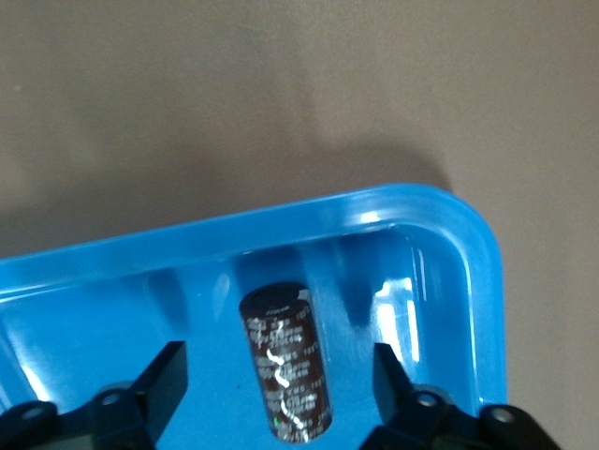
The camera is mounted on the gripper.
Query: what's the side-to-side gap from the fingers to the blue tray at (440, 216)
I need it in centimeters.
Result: Right 5 cm.
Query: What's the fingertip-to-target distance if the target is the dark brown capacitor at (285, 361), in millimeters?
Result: 30 mm.
